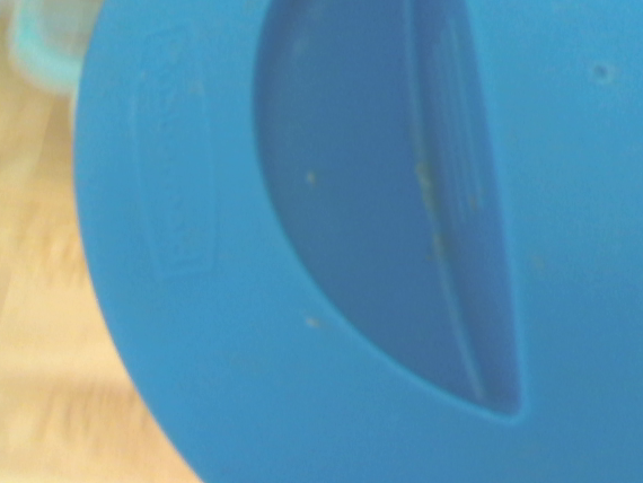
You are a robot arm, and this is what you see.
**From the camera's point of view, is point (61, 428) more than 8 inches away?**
yep

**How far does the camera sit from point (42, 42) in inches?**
~16.0 inches

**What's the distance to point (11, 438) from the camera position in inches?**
~14.3 inches

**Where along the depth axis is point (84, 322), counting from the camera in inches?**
~14.9 inches

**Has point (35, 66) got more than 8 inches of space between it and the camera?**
yep

